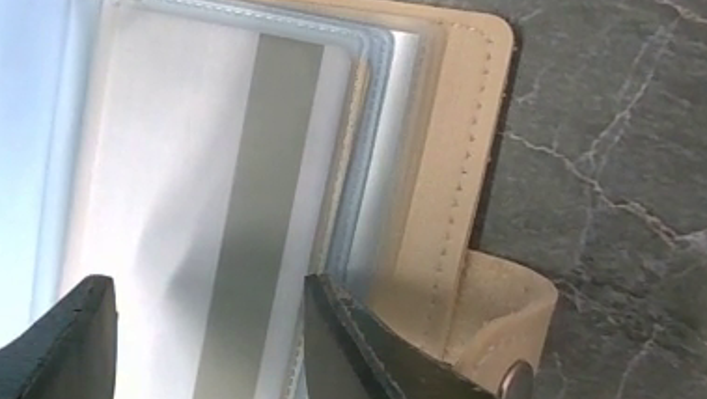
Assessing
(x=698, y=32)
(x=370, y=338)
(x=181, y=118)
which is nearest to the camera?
(x=370, y=338)

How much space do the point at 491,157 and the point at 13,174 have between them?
0.10 meters

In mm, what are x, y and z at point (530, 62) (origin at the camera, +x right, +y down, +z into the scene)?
(29, -23, 144)

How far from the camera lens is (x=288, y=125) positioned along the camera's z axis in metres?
0.15

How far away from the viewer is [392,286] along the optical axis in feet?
0.50

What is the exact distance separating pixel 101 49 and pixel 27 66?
0.83 inches

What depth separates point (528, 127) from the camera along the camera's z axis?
0.477 ft

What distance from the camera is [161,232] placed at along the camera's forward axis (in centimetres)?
16.0

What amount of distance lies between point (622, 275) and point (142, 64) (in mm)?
96

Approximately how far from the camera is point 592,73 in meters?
0.14

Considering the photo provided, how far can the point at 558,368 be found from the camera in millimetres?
148

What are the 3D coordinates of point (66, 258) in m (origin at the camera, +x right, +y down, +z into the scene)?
(-0.063, 0.013, 0.170)

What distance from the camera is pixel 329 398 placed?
0.11 meters

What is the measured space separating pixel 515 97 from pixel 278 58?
0.04 metres

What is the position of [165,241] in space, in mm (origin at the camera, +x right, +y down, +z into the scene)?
(-38, 9, 160)

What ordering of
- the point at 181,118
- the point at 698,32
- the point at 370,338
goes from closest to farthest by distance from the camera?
the point at 370,338, the point at 698,32, the point at 181,118

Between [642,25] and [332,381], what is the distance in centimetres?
7.6

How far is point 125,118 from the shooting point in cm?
16.1

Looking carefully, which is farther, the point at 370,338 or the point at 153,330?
the point at 153,330

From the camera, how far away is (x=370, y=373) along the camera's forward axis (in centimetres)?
9.7

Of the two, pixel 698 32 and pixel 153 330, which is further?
pixel 153 330

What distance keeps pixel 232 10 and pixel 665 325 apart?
9.4 centimetres
